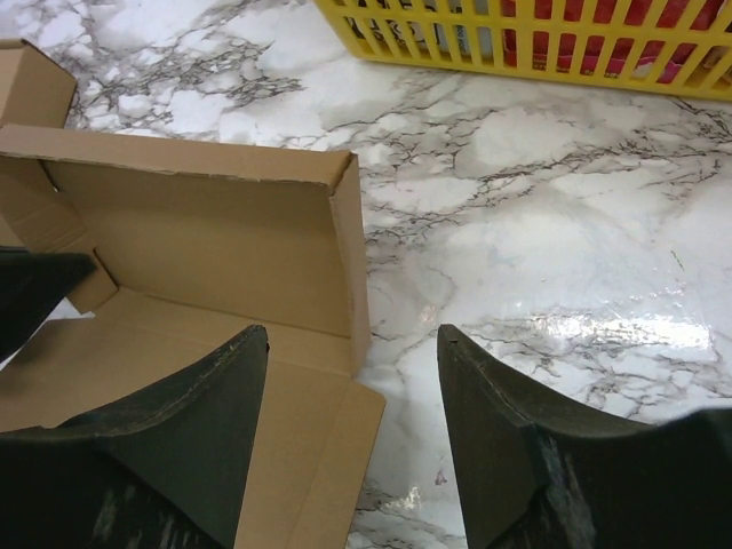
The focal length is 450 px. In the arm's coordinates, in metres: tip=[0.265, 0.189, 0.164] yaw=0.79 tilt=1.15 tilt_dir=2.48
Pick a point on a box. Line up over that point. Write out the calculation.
Box: at (214, 239)
Going straight down, the gripper lands at: (423, 365)
Error right in the image ≈ -0.106 m
Error up in the image ≈ 0.070 m
Image right, in the arm's axes = (cos(yaw), sin(yaw)) = (cos(0.79), sin(0.79)) = (0.704, 0.710)
Image up, in the arm's axes = (-sin(yaw), cos(yaw)) = (-0.710, 0.704)
Move = error right · image right + error up · image up = -0.106 · (0.704, 0.710) + 0.070 · (-0.710, 0.704) = (-0.124, -0.026) m
Target = tip + move = (0.265, 0.189) + (-0.124, -0.026) = (0.141, 0.163) m
Distance to move = √((-0.124)² + (-0.026)²) = 0.127 m
Lined up before moving (within 0.02 m)? 0.127 ≥ 0.02, so no
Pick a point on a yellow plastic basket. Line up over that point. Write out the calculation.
Yellow plastic basket: at (463, 34)
Going straight down, the gripper lands at: (423, 365)
Error right in the image ≈ 0.043 m
Error up in the image ≈ 0.192 m
Image right, in the arm's axes = (cos(yaw), sin(yaw)) = (cos(0.79), sin(0.79)) = (0.704, 0.710)
Image up, in the arm's axes = (-sin(yaw), cos(yaw)) = (-0.710, 0.704)
Move = error right · image right + error up · image up = 0.043 · (0.704, 0.710) + 0.192 · (-0.710, 0.704) = (-0.106, 0.166) m
Target = tip + move = (0.265, 0.189) + (-0.106, 0.166) = (0.159, 0.355) m
Distance to move = √((-0.106)² + 0.166²) = 0.197 m
Lined up before moving (within 0.02 m)? 0.197 ≥ 0.02, so no
